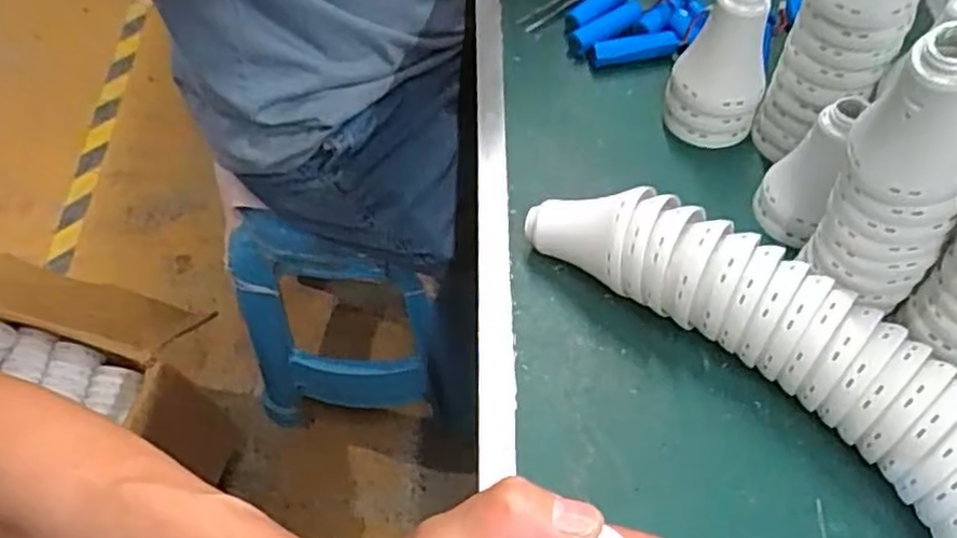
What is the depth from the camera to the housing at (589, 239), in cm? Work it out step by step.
Edge pixels: (525, 236), (655, 191)
Physical size across the line of sight ≈ 8.6 cm
Size in the image = sqrt((655 - 525)^2 + (236 - 191)^2) = 138 px
Focal length ≈ 760 px
Distance = focal length * physical size / size in the image = 760 * 8.6 / 138 = 47.4 cm
